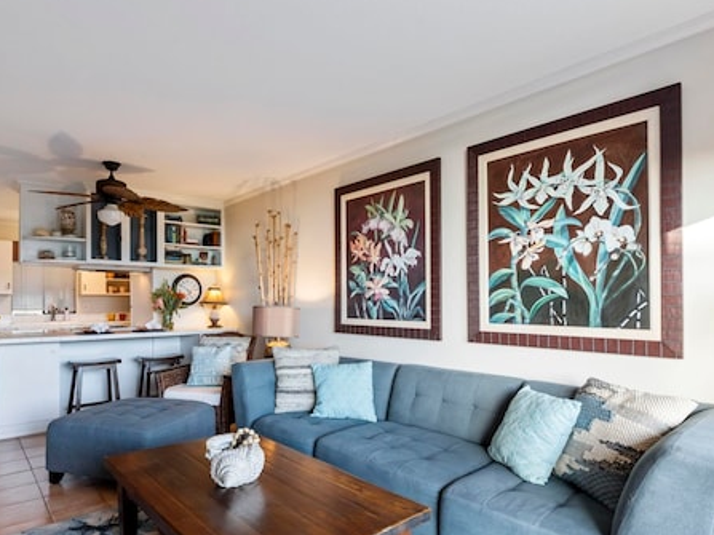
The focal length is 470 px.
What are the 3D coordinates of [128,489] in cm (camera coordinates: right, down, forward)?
(-96, 93, 181)

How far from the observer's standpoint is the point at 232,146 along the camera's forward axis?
3.67 metres

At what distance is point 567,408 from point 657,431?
1.06ft

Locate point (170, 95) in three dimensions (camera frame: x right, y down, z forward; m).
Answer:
(-1.12, -1.02, 2.71)

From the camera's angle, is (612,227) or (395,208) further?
(395,208)

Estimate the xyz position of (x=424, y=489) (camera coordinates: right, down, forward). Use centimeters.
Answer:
(29, 98, 207)

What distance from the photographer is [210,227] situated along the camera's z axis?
5489mm

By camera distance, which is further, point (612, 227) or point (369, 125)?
point (369, 125)

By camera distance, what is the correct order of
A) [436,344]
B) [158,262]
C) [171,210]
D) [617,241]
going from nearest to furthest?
[617,241] → [436,344] → [171,210] → [158,262]

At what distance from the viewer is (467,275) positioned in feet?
10.2

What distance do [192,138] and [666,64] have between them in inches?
112

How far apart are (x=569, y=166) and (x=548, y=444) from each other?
146cm

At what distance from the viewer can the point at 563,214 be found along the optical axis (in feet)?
8.90

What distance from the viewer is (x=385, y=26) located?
2.17 meters

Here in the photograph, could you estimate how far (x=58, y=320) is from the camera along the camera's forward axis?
6402 millimetres

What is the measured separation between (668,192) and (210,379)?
3383mm

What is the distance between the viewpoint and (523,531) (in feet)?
5.79

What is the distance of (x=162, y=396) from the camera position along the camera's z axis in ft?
12.2

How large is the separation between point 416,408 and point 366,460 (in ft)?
2.32

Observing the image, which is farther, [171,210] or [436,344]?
[171,210]

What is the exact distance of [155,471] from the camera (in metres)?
1.93

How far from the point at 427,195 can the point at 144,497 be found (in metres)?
2.54

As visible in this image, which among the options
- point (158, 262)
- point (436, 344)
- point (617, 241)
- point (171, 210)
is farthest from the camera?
point (158, 262)
